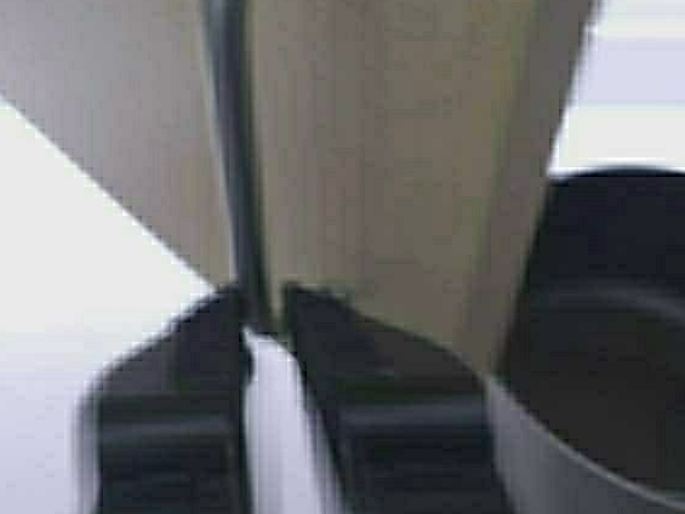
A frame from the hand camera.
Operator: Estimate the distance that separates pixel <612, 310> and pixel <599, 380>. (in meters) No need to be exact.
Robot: 0.07 meters.
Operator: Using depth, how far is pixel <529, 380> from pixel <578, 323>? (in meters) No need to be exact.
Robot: 0.07 meters.
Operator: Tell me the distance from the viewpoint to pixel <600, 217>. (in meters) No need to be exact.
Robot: 0.59 meters.
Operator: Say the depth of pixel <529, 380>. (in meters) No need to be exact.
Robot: 0.57 meters.
